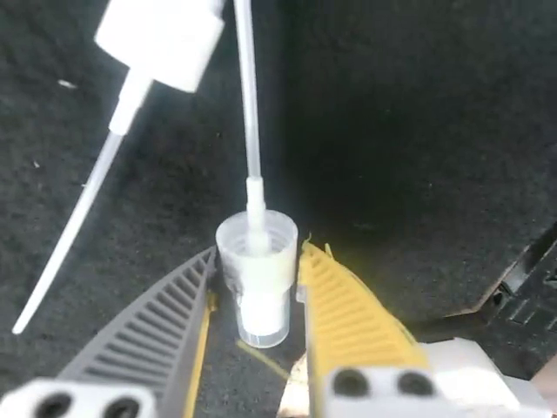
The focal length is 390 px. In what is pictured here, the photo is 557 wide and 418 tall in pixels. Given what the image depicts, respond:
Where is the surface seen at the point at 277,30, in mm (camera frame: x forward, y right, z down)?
(106, 2, -46)

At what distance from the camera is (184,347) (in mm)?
91

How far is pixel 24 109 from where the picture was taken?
4.56 inches

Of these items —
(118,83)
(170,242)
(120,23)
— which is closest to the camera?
(120,23)

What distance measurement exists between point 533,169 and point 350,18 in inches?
2.89

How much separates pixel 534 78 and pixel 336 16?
5.9cm

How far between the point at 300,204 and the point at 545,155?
0.08 m

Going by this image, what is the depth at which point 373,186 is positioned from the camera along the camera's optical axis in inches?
4.92

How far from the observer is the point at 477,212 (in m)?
0.13

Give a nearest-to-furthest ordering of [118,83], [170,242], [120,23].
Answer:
1. [120,23]
2. [118,83]
3. [170,242]

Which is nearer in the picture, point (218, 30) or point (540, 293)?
point (218, 30)

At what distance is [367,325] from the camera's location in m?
0.10

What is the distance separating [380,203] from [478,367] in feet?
0.25

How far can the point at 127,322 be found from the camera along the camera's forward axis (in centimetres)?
9.3

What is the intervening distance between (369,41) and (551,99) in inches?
2.21

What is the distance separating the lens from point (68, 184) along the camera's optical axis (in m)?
0.12

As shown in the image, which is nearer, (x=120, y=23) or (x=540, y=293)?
(x=120, y=23)

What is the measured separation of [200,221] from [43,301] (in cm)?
6.9

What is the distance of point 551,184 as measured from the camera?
125mm

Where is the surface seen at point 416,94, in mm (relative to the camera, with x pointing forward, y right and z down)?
(113, 42, -31)

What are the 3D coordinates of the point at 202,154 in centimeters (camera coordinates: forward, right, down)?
(12.1, -2.0, -1.5)

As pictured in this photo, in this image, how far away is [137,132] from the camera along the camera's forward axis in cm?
11.8

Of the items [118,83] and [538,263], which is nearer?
[118,83]
